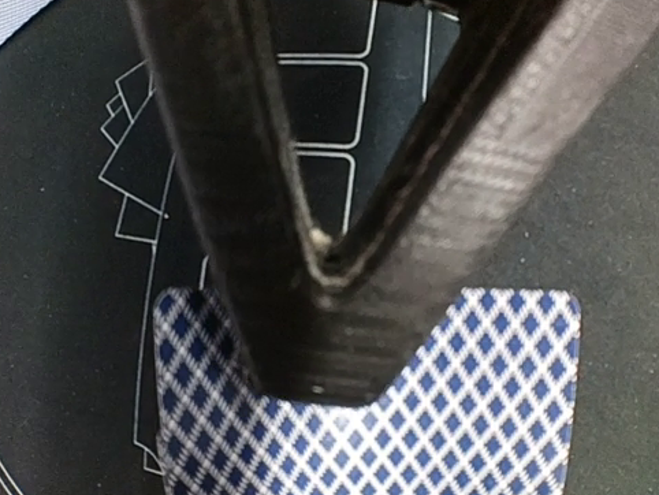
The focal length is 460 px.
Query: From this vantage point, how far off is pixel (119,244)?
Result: 155 millimetres.
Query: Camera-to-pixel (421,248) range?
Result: 44 millimetres.
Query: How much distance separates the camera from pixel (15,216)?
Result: 168 millimetres.
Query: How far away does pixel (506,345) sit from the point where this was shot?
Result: 60 millimetres.
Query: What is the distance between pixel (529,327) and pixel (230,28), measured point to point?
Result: 53 millimetres.
